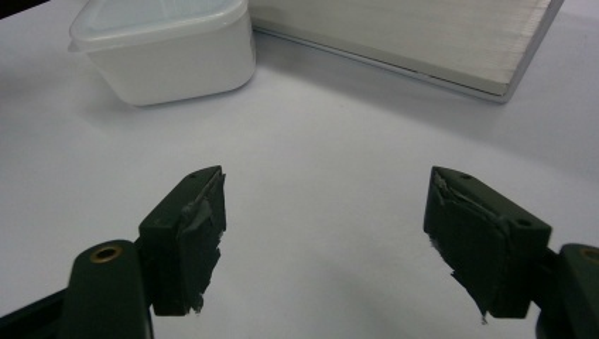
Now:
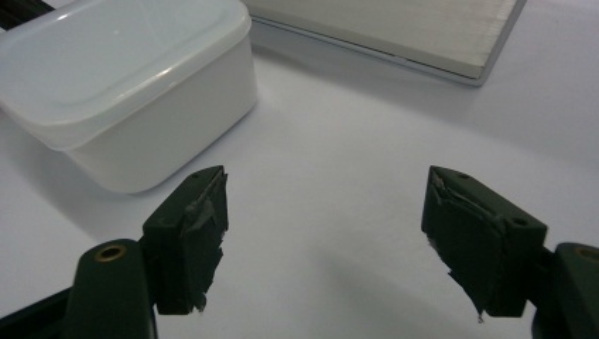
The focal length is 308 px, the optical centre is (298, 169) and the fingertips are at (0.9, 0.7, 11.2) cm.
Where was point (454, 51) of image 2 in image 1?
[478, 68]
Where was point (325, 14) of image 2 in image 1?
[345, 31]
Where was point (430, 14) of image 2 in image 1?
[453, 31]
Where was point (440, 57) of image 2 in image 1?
[464, 74]
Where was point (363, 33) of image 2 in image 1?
[385, 49]
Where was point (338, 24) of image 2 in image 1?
[358, 41]
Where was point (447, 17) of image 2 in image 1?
[471, 34]
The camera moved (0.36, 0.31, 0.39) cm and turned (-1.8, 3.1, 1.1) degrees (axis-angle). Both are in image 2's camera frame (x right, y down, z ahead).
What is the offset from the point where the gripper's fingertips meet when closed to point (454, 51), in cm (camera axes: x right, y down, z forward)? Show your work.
Match in image 1: (478, 68)
Lens distortion: small
Corrected for the turn = (478, 68) rotated by (1.8, -3.1, -1.1) degrees = (456, 57)
Shift in y = 57 - 51 = 6 px, too small to triangulate
Depth by eye ~ 21.4 cm
Right of the camera = (x - centre x) * depth / focal length = (454 - 298) * 21.4 / 308 = 10.8 cm
Down from the camera = (y - centre y) * depth / focal length = (51 - 169) * 21.4 / 308 = -8.2 cm
Offset = (right, down, depth) - fingertips = (10.8, -8.2, 21.4) - (0.9, 0.7, 11.2) = (9.9, -8.9, 10.2) cm
If I closed now, would that point be between the fingertips? no
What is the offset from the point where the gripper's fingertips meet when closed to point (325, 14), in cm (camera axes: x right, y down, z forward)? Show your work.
Match in image 1: (345, 31)
Lens distortion: small
Corrected for the turn = (345, 31) rotated by (1.8, -3.1, -1.1) degrees = (326, 19)
Shift in y = 19 - 14 = 5 px, too small to triangulate
Depth by eye ~ 25.7 cm
Right of the camera = (x - centre x) * depth / focal length = (325 - 298) * 25.7 / 308 = 2.3 cm
Down from the camera = (y - centre y) * depth / focal length = (14 - 169) * 25.7 / 308 = -12.9 cm
Offset = (right, down, depth) - fingertips = (2.3, -12.9, 25.7) - (0.9, 0.7, 11.2) = (1.4, -13.6, 14.5) cm
If I closed now, would that point be between the fingertips? no
